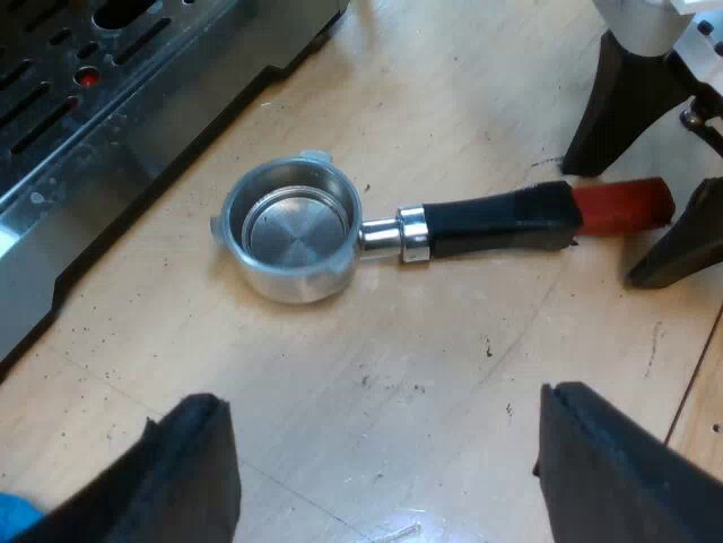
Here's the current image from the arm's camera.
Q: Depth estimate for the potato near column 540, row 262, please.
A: I can't tell, because I don't see any potato.
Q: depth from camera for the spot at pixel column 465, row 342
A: Around 12.2 inches.
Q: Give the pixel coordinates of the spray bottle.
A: I'd need a view that shows the spray bottle, and this one doesn't.
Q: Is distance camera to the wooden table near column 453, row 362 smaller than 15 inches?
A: Yes
